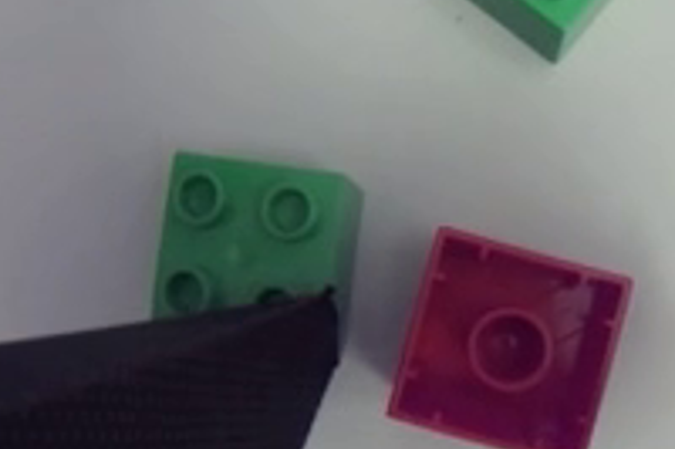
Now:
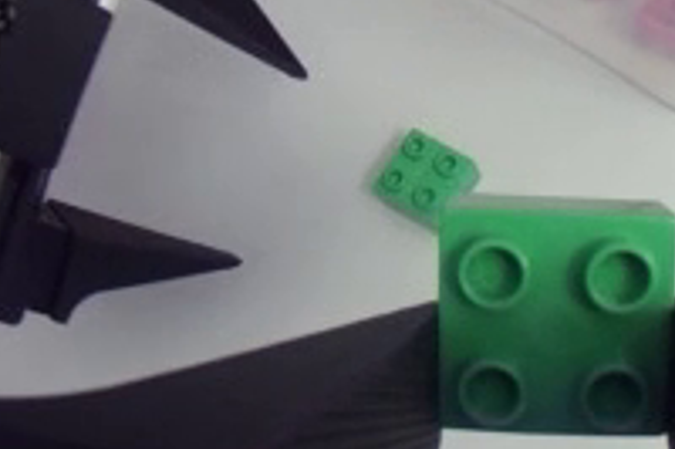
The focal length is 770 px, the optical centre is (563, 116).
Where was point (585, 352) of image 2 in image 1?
moved
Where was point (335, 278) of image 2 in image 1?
[302, 119]
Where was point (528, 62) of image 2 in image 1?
out of view
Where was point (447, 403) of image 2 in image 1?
on the gripper
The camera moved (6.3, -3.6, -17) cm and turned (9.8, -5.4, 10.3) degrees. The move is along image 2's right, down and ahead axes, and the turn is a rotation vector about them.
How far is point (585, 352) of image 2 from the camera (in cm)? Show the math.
Match in image 1: it moved, so can't triangulate
Depth: about 9.5 cm
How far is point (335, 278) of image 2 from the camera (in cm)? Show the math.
Match in image 1: (302, 119)
Lens distortion: too large to triangulate
Depth: about 31.3 cm
